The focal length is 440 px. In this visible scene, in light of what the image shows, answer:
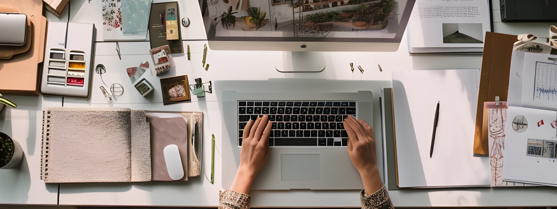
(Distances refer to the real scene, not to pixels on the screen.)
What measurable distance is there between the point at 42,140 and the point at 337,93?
0.78 m

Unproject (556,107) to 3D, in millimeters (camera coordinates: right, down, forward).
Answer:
(736, 8, 1131)

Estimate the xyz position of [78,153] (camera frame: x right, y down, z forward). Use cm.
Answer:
(-51, 13, 115)

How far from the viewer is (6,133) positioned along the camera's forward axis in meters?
1.20

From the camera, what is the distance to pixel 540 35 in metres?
1.23

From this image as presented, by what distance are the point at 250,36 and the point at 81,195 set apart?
0.59 metres

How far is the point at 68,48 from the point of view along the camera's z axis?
1240 millimetres

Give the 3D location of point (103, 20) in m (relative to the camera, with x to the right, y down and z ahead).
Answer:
(-0.48, -0.23, 1.27)

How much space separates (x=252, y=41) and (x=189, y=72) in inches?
8.2

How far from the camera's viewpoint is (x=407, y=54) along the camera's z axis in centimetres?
124

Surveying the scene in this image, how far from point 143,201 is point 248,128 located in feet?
1.08

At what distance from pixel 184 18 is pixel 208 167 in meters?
0.43

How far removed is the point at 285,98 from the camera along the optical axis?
1175 millimetres

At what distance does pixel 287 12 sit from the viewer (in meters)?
0.99

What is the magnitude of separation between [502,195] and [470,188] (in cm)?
8

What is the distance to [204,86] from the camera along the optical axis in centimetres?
122

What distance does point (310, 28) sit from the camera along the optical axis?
3.49 ft

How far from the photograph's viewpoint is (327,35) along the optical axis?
1101 mm
